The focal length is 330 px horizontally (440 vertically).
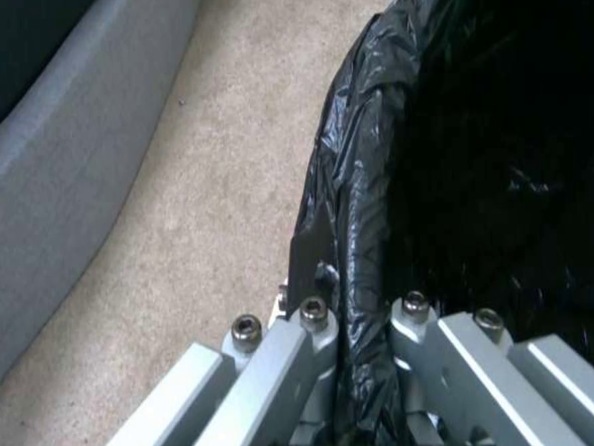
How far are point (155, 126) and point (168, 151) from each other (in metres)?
0.067

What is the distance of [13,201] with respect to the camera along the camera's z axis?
15.29 inches

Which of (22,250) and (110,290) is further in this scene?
(110,290)

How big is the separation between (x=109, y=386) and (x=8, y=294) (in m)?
0.152

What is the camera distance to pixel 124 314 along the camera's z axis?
17.87 inches

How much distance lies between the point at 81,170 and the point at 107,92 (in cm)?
9.7

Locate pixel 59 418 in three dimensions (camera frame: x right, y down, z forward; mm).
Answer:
(-293, 181, 401)

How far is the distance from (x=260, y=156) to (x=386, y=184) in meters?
0.442

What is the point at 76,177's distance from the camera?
1.502ft

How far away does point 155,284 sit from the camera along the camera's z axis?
1.536 feet

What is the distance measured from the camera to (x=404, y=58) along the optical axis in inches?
5.48

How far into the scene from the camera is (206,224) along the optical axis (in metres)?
0.502

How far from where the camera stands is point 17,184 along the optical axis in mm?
388

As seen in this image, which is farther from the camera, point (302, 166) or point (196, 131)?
point (196, 131)

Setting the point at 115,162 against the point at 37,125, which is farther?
the point at 115,162

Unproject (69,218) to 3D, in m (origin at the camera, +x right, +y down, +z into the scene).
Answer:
(-0.317, -0.005, 0.459)

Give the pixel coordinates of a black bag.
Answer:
[487,155]

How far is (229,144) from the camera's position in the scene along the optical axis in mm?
572
